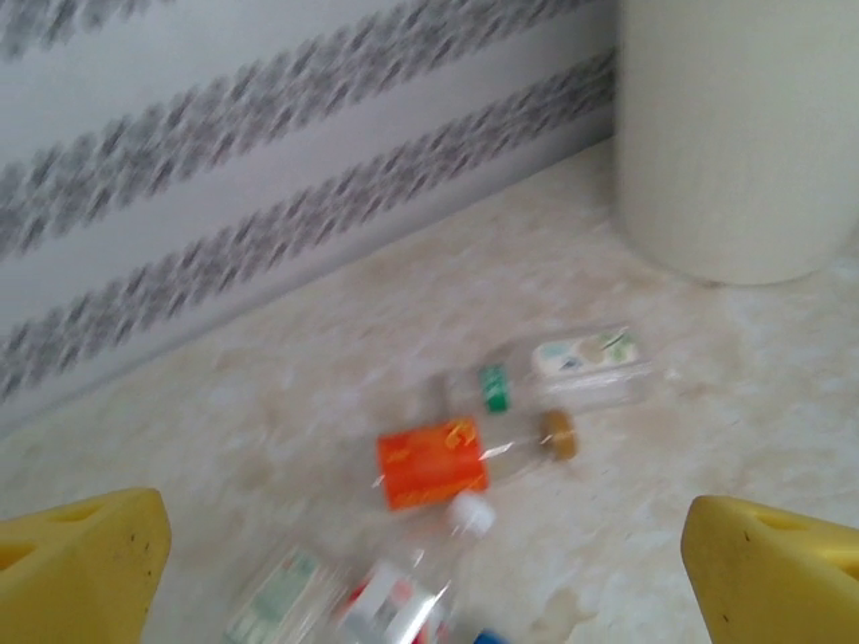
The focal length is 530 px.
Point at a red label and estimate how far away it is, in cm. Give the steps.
Pixel: (431, 463)
Endpoints: (383, 475), (481, 453)
Size in the image = sqrt((481 - 383)**2 + (475 - 453)**2) = 100 px
Physical size ~ 7.2 cm
Depth = focal length * physical size / size in the image = 530 * 7.2 / 100 = 38.2 cm
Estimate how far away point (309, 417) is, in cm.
49.7
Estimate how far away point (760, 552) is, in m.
0.074
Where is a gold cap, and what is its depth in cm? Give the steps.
Pixel: (559, 428)
Endpoints: (554, 409), (565, 459)
Size in the image = sqrt((565 - 554)**2 + (459 - 409)**2) = 51 px
Physical size ~ 3.8 cm
Depth = focal length * physical size / size in the image = 530 * 3.8 / 51 = 39.5 cm
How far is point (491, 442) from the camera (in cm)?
39.7
